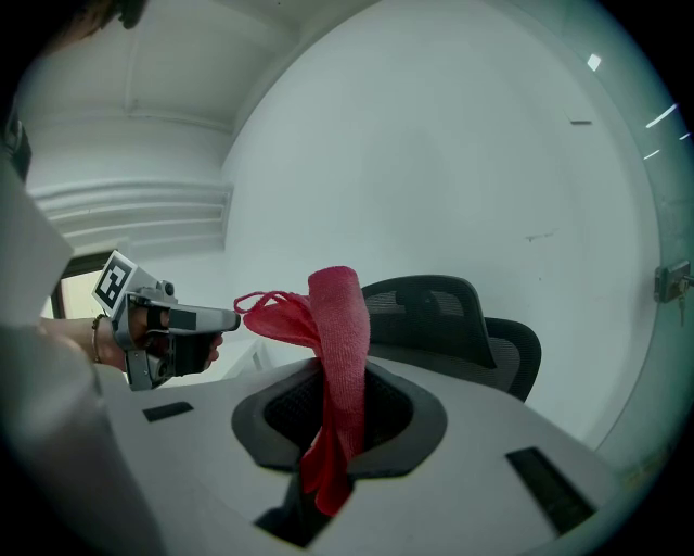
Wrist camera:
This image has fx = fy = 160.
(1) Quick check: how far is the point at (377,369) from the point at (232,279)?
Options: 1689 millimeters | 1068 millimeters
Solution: 1689 millimeters
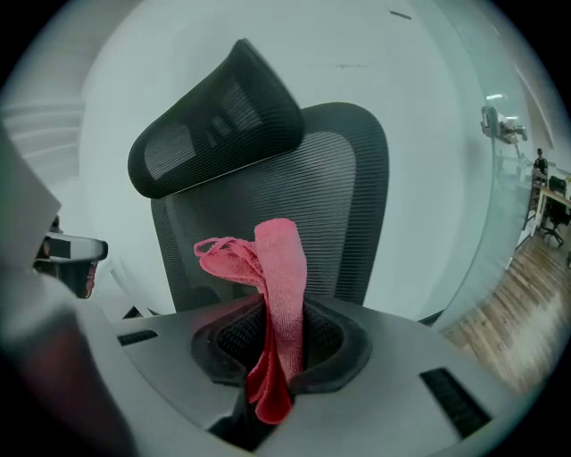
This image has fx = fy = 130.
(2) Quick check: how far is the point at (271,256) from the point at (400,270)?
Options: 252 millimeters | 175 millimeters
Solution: 175 millimeters
